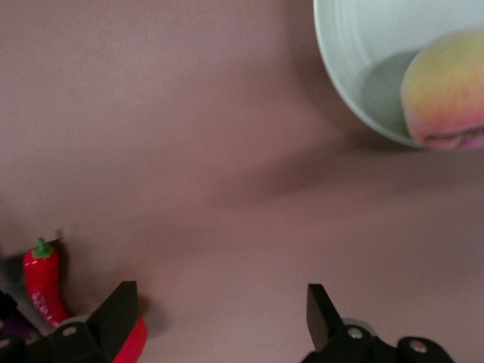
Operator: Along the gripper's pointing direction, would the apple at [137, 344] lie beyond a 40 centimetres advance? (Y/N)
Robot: N
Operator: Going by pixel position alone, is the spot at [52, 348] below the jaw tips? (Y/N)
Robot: Y.
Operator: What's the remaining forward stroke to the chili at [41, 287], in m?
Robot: Still 0.161 metres.
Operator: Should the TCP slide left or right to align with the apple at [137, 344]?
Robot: The apple at [137, 344]? left.
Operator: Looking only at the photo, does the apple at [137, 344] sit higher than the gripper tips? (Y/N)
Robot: N.
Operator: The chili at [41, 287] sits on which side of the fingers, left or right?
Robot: Pretty sure it's left.
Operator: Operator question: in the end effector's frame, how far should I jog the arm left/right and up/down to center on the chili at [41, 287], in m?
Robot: The alignment correction needed for the chili at [41, 287] in gripper coordinates is 0.218 metres to the left and 0.079 metres down.
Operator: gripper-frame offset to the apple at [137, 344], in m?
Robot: Using the gripper's own axes, the move from the fingertips to the apple at [137, 344] is 0.107 metres to the left, 0.139 metres down and 0.146 metres forward.
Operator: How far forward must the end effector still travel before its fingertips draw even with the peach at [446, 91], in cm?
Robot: Still 4.2 centimetres.
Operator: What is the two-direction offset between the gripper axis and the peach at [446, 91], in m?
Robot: The in-plane displacement from the gripper axis to the peach at [446, 91] amounts to 0.146 metres to the right and 0.117 metres up.
